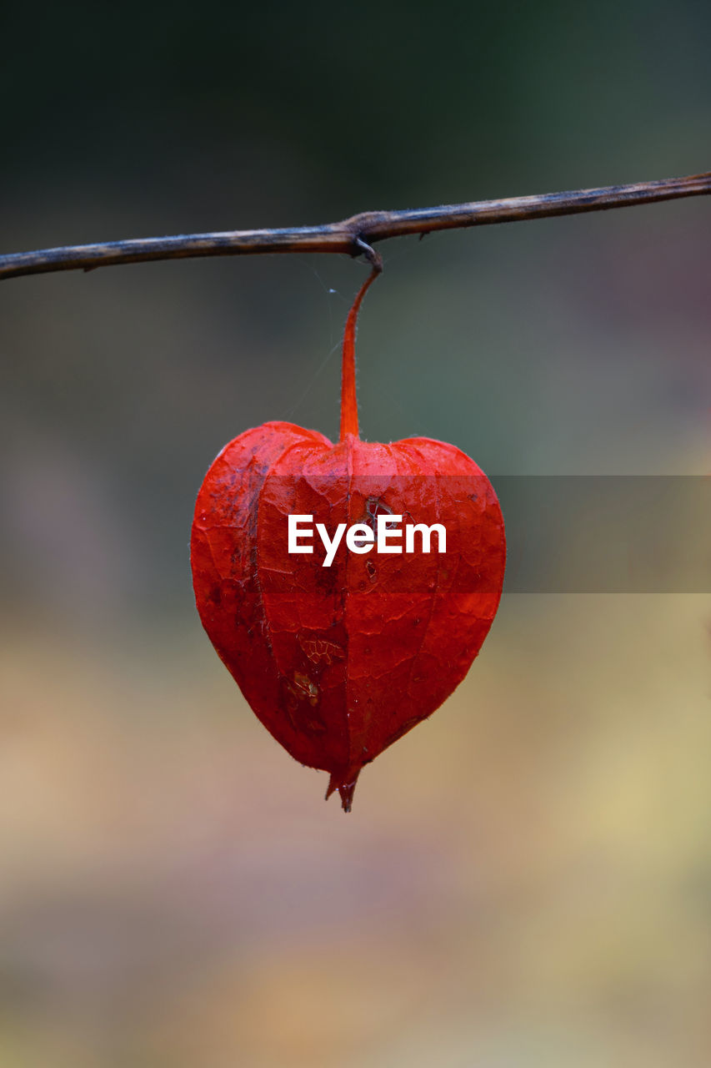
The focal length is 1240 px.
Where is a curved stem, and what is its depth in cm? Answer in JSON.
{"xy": [352, 350], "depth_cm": 17.8}
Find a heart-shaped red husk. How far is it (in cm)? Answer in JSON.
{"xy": [349, 607], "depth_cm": 17.3}
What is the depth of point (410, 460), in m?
0.179
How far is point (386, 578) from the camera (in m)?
0.174
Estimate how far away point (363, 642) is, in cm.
17.5
